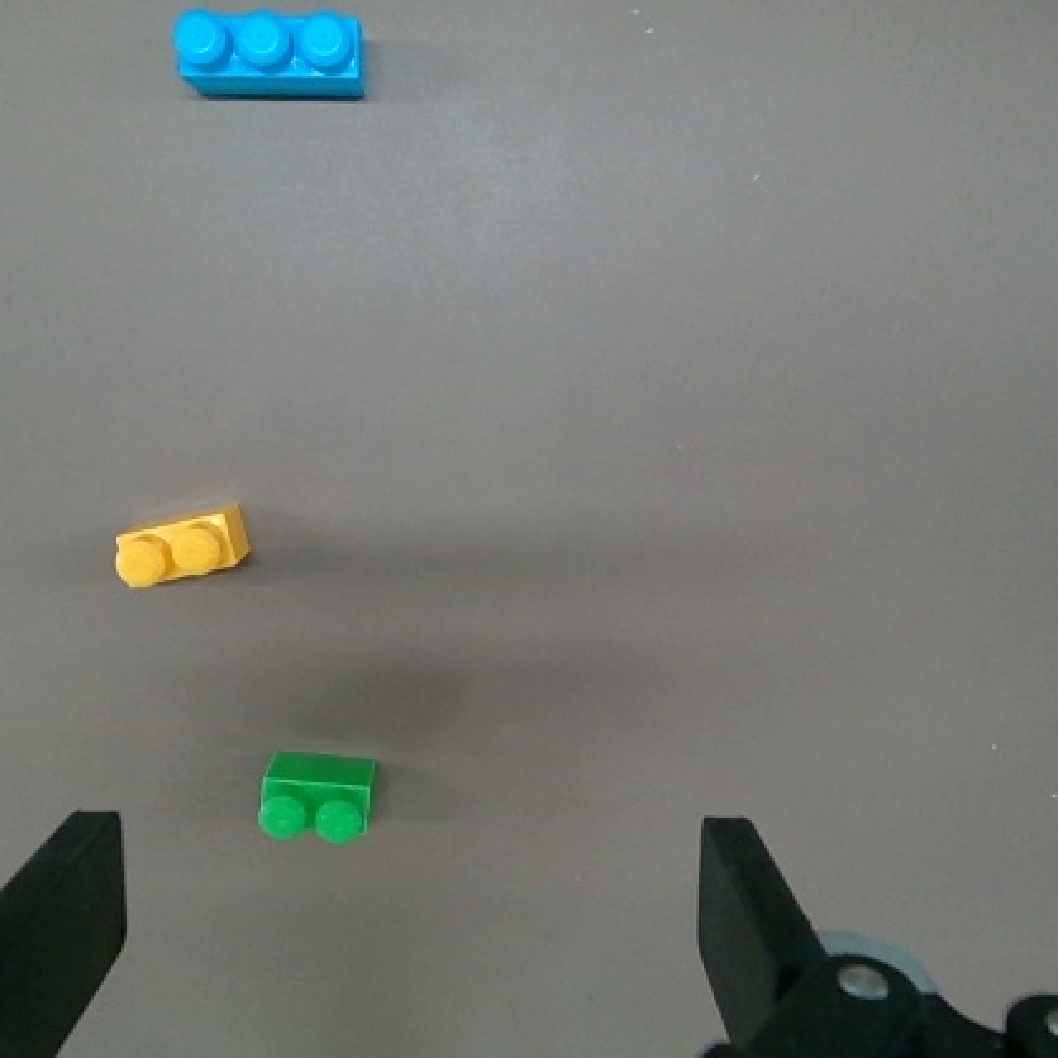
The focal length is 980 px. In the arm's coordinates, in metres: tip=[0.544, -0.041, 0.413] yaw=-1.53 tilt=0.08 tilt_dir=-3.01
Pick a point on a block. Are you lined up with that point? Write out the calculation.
Block: pixel (264, 54)
Going straight down, the gripper lands at: (455, 456)
Offset right in the picture ≈ -0.091 m
Offset up in the picture ≈ 0.218 m
Picture right, in the arm's axes = (cos(yaw), sin(yaw)) = (cos(-1.53), sin(-1.53)) = (0.041, -0.999)
Picture up, in the arm's axes = (-sin(yaw), cos(yaw)) = (0.999, 0.041)
Move = offset right · picture right + offset up · picture up = -0.091 · (0.041, -0.999) + 0.218 · (0.999, 0.041) = (0.214, 0.100) m
Target = tip + move = (0.544, -0.041) + (0.214, 0.100) = (0.758, 0.059) m
Distance to move = √(0.214² + 0.100²) = 0.236 m
Lined up (within 0.02 m)? 0.236 ≥ 0.02, so no
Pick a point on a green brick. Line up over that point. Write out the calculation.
Green brick: pixel (322, 793)
Going straight down, the gripper lands at: (455, 456)
Offset right in the picture ≈ -0.081 m
Offset up in the picture ≈ -0.188 m
Picture right, in the arm's axes = (cos(yaw), sin(yaw)) = (cos(-1.53), sin(-1.53)) = (0.041, -0.999)
Picture up, in the arm's axes = (-sin(yaw), cos(yaw)) = (0.999, 0.041)
Move = offset right · picture right + offset up · picture up = -0.081 · (0.041, -0.999) + (-0.188) · (0.999, 0.041) = (-0.191, 0.073) m
Target = tip + move = (0.544, -0.041) + (-0.191, 0.073) = (0.353, 0.032) m
Distance to move = √((-0.191)² + 0.073²) = 0.204 m
Already lined up (within 0.02 m)? 0.204 ≥ 0.02, so no
